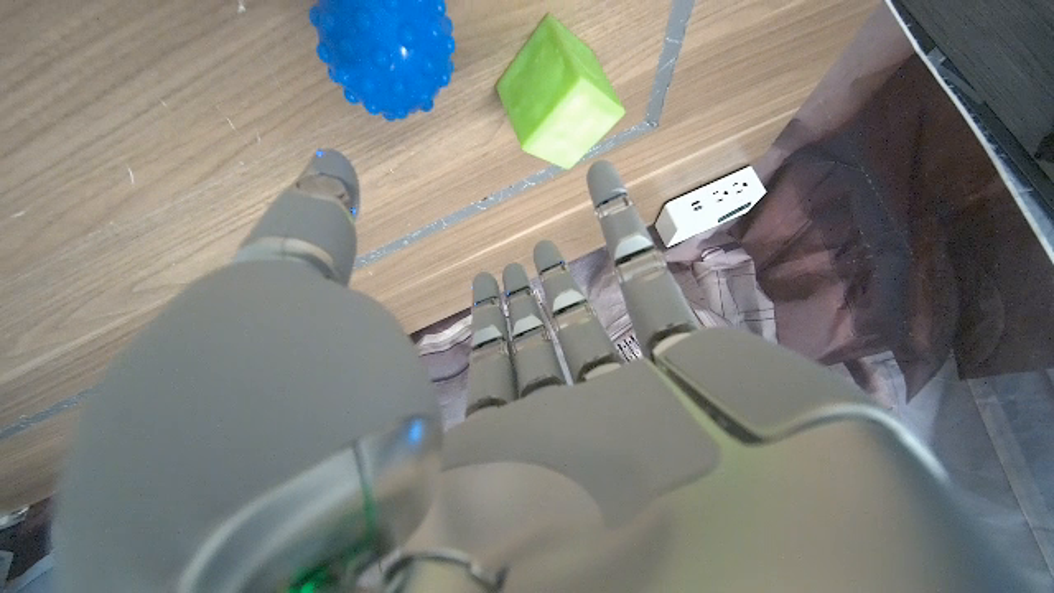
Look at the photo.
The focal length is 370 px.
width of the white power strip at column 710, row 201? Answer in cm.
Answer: 6.7 cm
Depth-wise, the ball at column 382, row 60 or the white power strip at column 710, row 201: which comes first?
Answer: the ball
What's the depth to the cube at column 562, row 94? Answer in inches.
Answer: 8.5 in
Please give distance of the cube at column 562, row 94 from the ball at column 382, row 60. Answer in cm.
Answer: 10.4 cm
